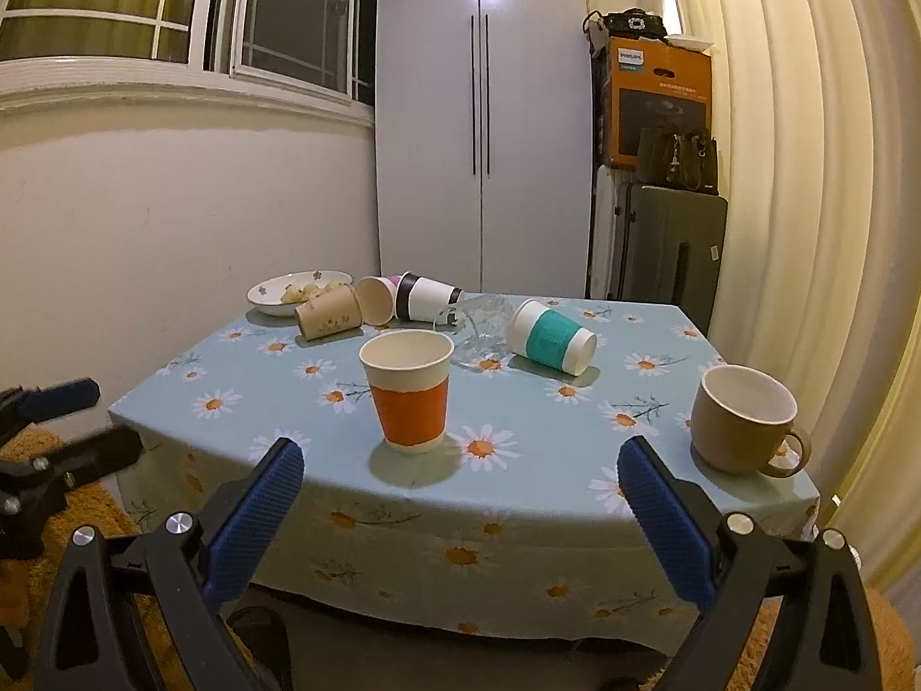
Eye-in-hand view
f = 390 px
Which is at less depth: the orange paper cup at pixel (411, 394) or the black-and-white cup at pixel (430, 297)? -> The orange paper cup
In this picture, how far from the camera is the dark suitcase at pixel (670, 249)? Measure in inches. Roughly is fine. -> About 46 inches
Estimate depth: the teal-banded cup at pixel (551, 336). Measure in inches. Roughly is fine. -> About 17 inches
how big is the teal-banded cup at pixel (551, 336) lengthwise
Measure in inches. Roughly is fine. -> About 4 inches
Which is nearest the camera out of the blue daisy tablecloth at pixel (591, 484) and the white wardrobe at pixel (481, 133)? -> The blue daisy tablecloth
